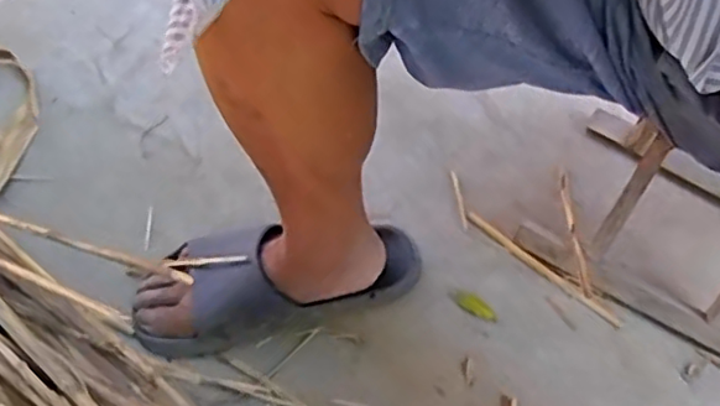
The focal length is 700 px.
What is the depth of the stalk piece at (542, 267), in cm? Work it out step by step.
Opposite edges: (466, 213), (622, 326)
True span ≈ 19.8 cm
Apparent span = sqrt((622 - 466)^2 + (326 - 213)^2) = 193 px
Depth = focal length * true span / apparent span = 700 * 19.8 / 193 = 71.8 cm
